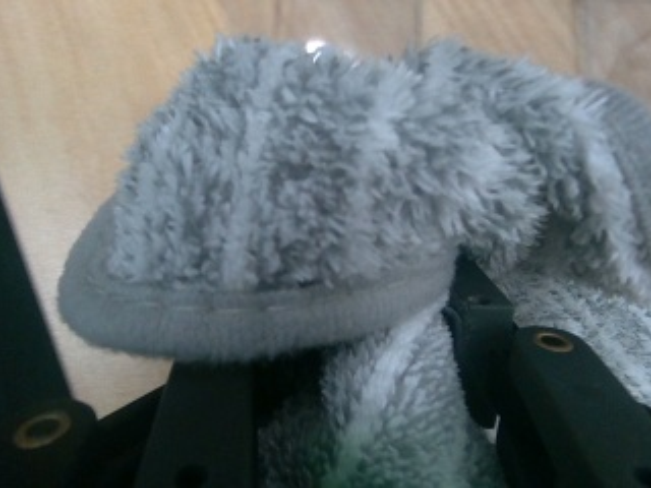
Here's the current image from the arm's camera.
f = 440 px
I want to know how far the fluffy grey cloth at (334, 214) is from the camera. Measure in cm. Tell me briefly. Answer: Approximately 7.2 cm.
Which is nearer in depth, the point at (53, 114) or the point at (509, 466)? Tell me briefly. Answer: The nearer one is the point at (509, 466).
Would you say the point at (593, 403) sits under 7.6 cm away from the camera? (Y/N) Answer: Y.
i need the depth for the point at (320, 141)
Measure in cm. Tell me briefly. Answer: Looks like 7.3 cm.
In this image, which is closer: the point at (74, 64) or the point at (395, 143)? Tell me briefly. Answer: The point at (395, 143) is in front.
